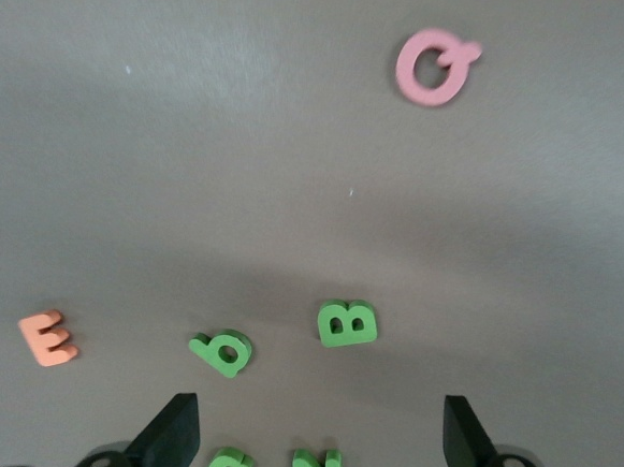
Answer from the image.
<question>Homework: in the wrist camera image, how far above or below the gripper axis is the small green letter located at (x=306, y=466)? (Unit: millimetres)</question>
<answer>73 down</answer>
<question>The small green letter located at (x=306, y=466): still ahead of the fingertips after they advance 160 millimetres in the direction they face? Yes or no?</question>
<answer>No</answer>
<question>whats the distance gripper tips -> the orange letter located at (x=44, y=341)
(Unit: millimetres) Number only.</question>
<answer>184</answer>
